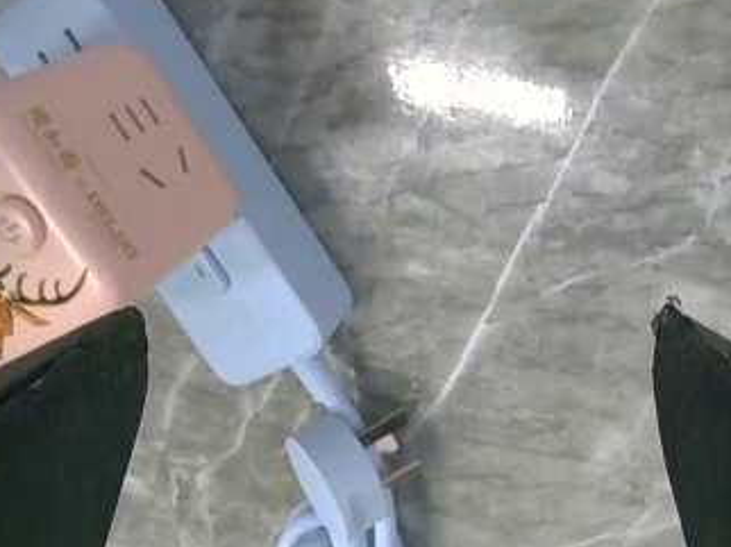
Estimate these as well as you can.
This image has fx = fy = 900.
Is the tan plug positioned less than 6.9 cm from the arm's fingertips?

no

